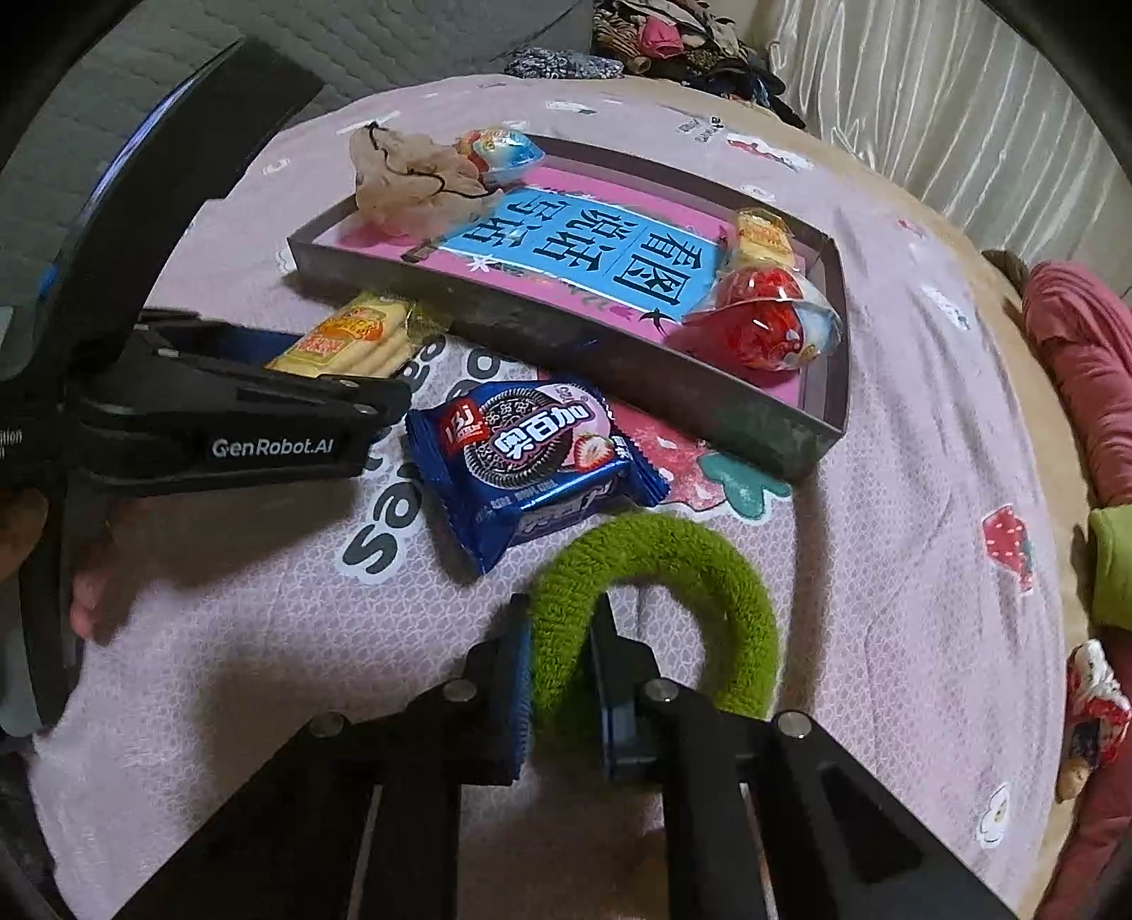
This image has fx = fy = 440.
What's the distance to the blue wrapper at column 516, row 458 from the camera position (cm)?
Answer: roughly 12.9 centimeters
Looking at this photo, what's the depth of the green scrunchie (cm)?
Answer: roughly 12.3 centimeters
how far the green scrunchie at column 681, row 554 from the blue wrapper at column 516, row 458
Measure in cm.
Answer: roughly 5.6 centimeters
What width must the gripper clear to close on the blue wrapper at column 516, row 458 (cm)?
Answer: roughly 6.0 centimeters
